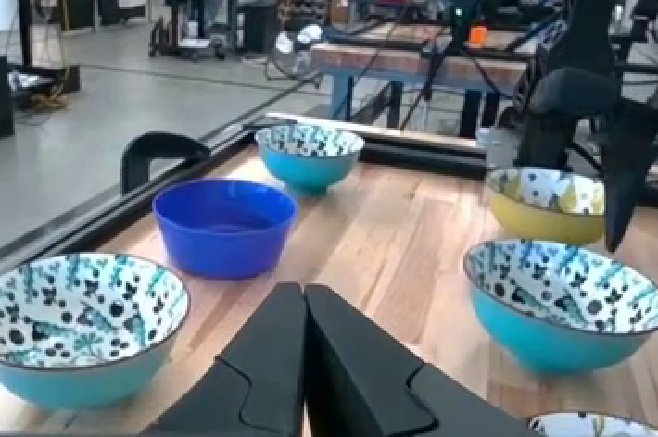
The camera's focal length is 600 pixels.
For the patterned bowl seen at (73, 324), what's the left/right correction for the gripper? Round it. left 13 cm
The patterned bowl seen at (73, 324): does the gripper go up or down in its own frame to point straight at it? down
